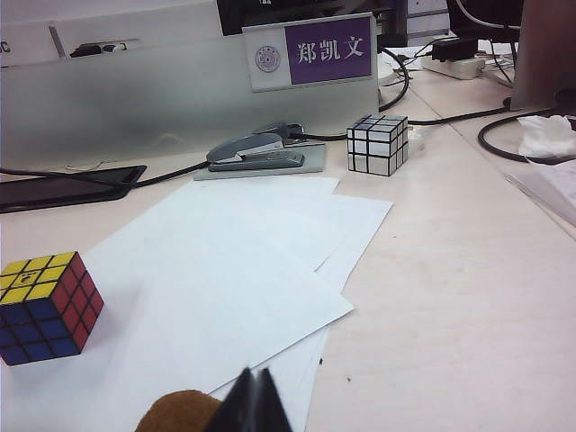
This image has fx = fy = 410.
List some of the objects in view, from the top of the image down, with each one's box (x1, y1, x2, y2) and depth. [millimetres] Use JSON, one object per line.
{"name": "purple white name plate", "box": [243, 14, 376, 91], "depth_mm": 586}
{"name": "black power adapter", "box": [431, 39, 478, 62], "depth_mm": 823}
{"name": "white power strip", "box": [420, 57, 485, 80], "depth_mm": 816}
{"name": "black cable", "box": [408, 97, 510, 126], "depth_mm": 644}
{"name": "black cable", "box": [477, 108, 573, 165], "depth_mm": 541}
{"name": "colorful rubik's cube", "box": [347, 114, 409, 176], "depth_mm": 491}
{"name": "crumpled white tissue", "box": [518, 115, 576, 158], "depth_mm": 500}
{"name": "gray stapler", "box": [207, 122, 304, 171], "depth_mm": 555}
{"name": "black cable", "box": [0, 161, 210, 189], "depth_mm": 611}
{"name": "black smartphone", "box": [0, 166, 147, 213], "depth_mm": 587}
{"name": "white paper sheet", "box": [3, 184, 351, 431], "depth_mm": 352}
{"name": "colorful rubik's cube", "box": [0, 252, 104, 365], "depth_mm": 288}
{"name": "brown fuzzy object", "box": [135, 390, 220, 432], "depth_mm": 206}

